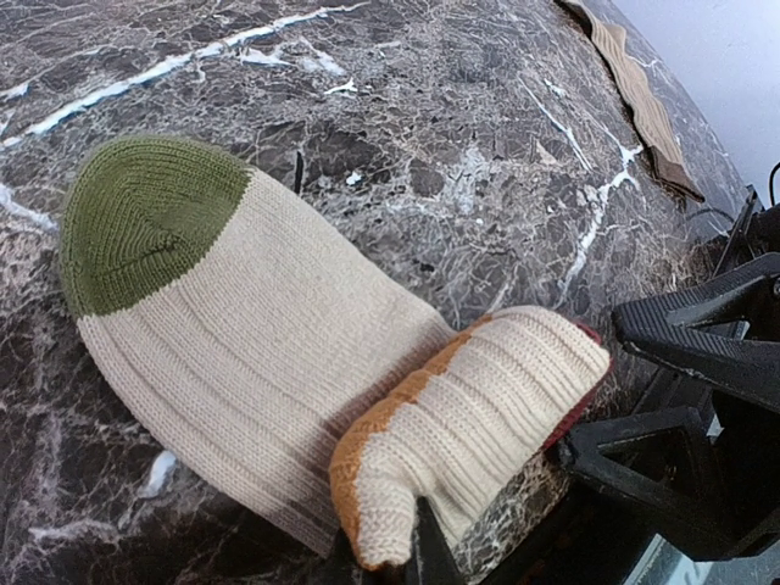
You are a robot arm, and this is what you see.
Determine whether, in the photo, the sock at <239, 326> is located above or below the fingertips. Above
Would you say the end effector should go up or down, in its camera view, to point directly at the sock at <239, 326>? Up
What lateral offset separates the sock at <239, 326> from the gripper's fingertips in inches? 1.5 inches left
